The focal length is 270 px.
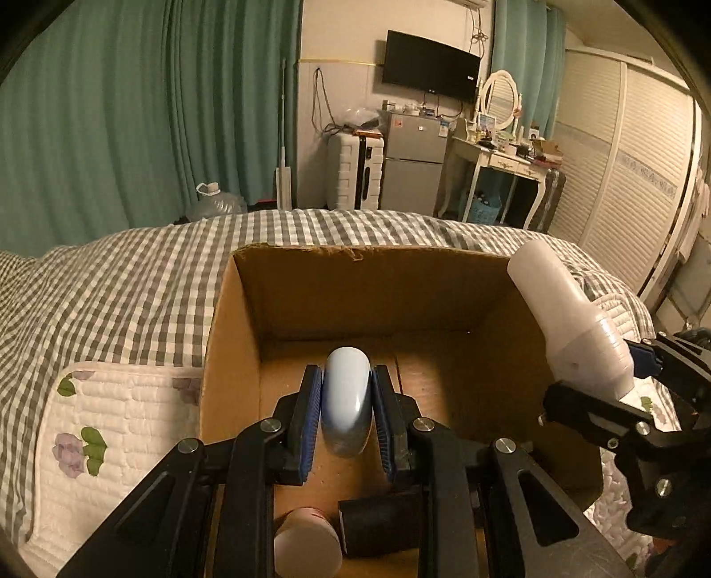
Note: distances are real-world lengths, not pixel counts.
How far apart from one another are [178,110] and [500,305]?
85.83 inches

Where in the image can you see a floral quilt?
(111, 422)

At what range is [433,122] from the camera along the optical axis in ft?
4.461

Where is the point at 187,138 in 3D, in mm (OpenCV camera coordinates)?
(-1154, -1208, 1480)

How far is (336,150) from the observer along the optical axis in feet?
4.803

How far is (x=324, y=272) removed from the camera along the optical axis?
16.8 centimetres

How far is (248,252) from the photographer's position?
146mm

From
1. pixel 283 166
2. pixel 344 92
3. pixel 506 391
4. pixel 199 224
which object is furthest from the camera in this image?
pixel 283 166

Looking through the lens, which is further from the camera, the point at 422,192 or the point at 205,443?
the point at 422,192

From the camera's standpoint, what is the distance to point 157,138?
1.225 metres

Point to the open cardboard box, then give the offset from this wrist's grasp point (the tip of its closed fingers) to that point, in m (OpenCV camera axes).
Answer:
(355, 279), offset (0.007, -0.051, 0.048)

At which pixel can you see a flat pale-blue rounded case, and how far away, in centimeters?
(347,400), 10.2 centimeters

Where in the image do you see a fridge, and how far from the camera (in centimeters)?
(410, 164), 152.7 centimeters

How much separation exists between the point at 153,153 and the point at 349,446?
75.94 inches

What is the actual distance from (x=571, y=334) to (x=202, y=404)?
0.163m

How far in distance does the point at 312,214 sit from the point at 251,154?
1.758 metres

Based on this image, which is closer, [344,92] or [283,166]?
[344,92]

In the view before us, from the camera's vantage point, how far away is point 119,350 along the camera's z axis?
195mm

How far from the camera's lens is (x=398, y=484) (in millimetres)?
64

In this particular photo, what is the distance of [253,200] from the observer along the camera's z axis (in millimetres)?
1961

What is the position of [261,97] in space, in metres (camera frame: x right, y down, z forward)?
(-0.586, -1.447, 1.444)

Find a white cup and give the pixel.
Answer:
(307, 549)
